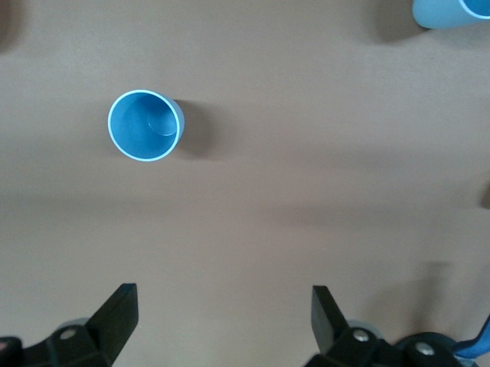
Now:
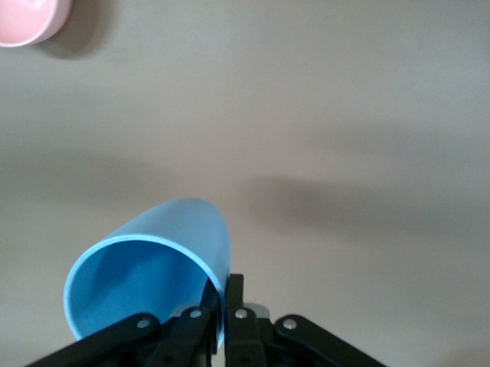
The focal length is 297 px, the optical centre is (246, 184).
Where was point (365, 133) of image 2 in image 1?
[259, 105]
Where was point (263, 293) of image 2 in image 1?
[195, 262]
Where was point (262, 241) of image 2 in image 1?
[187, 212]
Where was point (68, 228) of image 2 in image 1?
[1, 219]
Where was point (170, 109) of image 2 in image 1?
[88, 97]
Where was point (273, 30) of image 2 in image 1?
[169, 22]
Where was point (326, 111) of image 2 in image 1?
[223, 88]
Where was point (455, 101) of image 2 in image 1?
[327, 72]
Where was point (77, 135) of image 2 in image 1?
[3, 127]
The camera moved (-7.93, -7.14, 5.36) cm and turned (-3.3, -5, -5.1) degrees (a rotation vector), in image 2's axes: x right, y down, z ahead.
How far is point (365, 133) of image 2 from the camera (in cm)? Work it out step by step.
Same point in image 1: (259, 105)
Lens distortion: small
Corrected for the turn = (259, 105) rotated by (3.3, 5, 5.1) degrees = (294, 88)
Disparity in x = 294 - 365 = -71 px
Pixels from centre = 294 - 246 = 48 px
Depth = (focal length * move right - pixels from centre * move ahead) / disparity = (297 * (-7.93) - 48 * 5.36) / (-71) = (-2355.21 - 257.28) / (-71) = -2612.49 / (-71) = 36.8 cm
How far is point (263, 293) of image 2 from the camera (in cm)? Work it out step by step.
Same point in image 1: (195, 262)
Lens distortion: small
Corrected for the turn = (195, 262) rotated by (3.3, 5, 5.1) degrees = (216, 240)
Disparity in y = 240 - 293 = -53 px
Pixels from centre = 240 - 184 = 56 px
Depth = (focal length * move down - pixels from centre * move ahead) / disparity = (297 * (-7.14) - 56 * 5.36) / (-53) = (-2120.58 - 300.16) / (-53) = -2420.74 / (-53) = 45.7 cm
